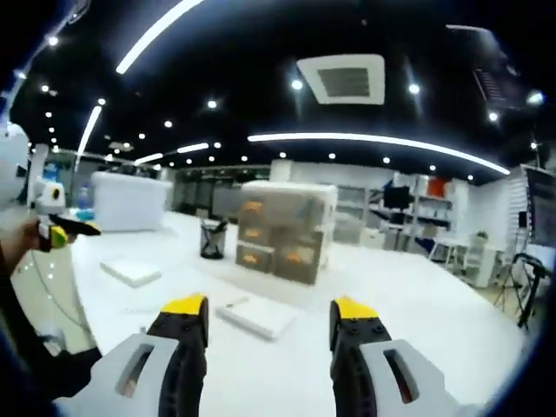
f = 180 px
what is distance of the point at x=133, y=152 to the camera 5.035 m
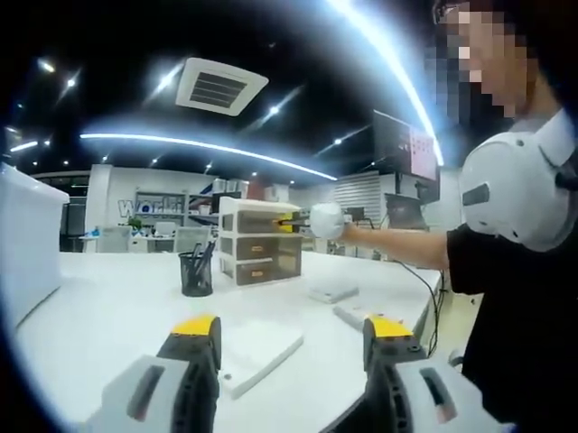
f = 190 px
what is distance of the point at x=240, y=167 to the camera 5.158 m
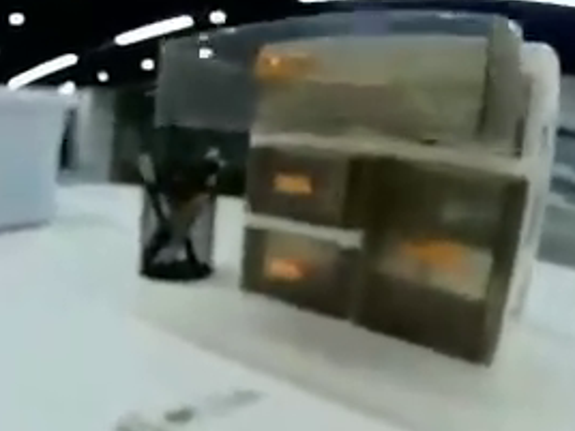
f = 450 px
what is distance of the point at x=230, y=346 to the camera 0.299 m
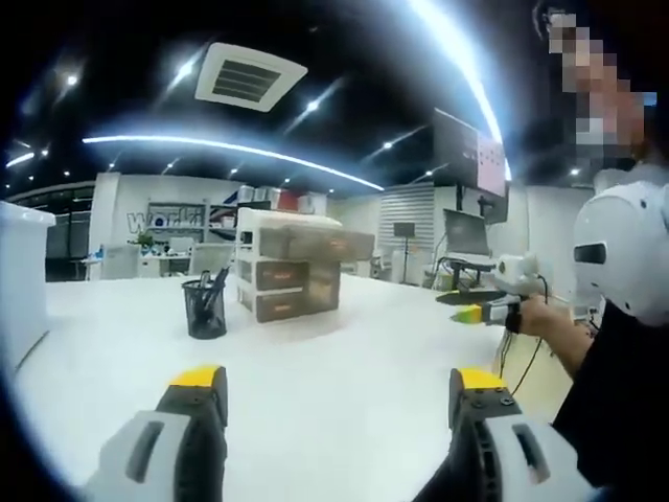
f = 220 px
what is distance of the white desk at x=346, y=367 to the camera 0.303 m
